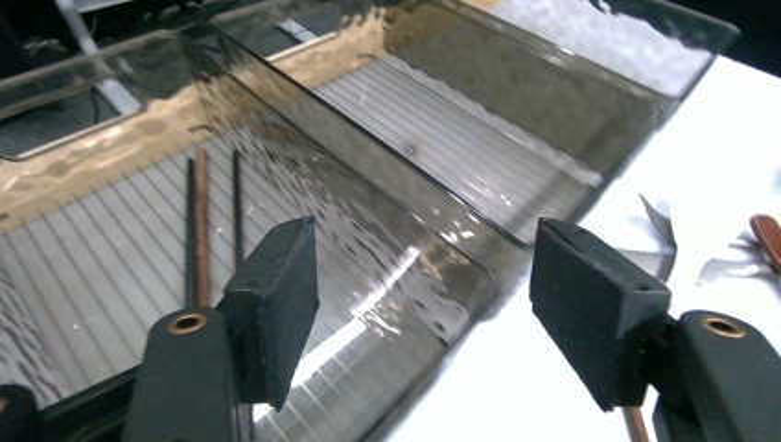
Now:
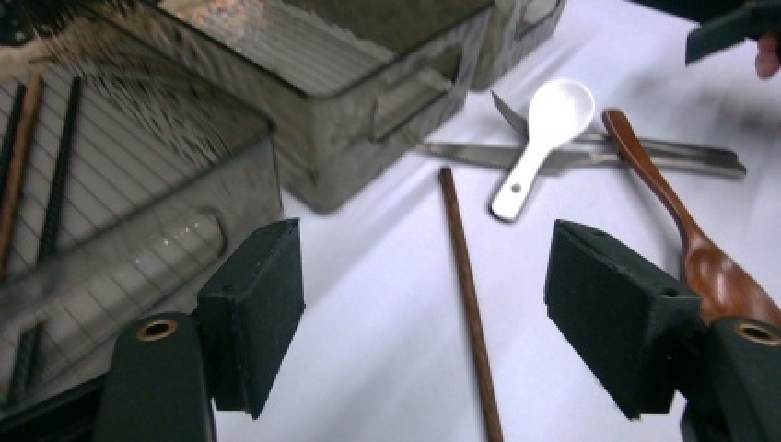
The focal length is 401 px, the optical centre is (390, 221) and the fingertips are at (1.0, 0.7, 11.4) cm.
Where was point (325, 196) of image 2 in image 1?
[491, 295]
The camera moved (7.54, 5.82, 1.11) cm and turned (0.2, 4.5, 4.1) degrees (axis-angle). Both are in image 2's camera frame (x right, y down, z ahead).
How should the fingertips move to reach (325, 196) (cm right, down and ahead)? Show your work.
Match in image 1: (491, 295)
Lens distortion: small
Corrected for the turn = (491, 295) rotated by (-0.2, -4.5, -4.1) degrees = (463, 289)
Disparity in x = 463 - 325 = 138 px
Pixels from centre = 463 - 390 = 73 px
Depth = (focal length · move right - pixels from centre · move ahead) / disparity = (401 · 7.54 - 73 · 1.11) / 138 = (3023.54 - 81.03) / 138 = 2942.51 / 138 = 21.3 cm
Right of the camera = (x - centre x) · depth / focal length = (325 - 390) · 21.3 / 401 = -3.5 cm
Down from the camera = (y - centre y) · depth / focal length = (196 - 221) · 21.3 / 401 = -1.3 cm
Offset = (right, down, depth) - fingertips = (-3.5, -1.3, 21.3) - (1.0, 0.7, 11.4) = (-4.5, -2.0, 9.9) cm
Would closing now pinch that exact spot? no
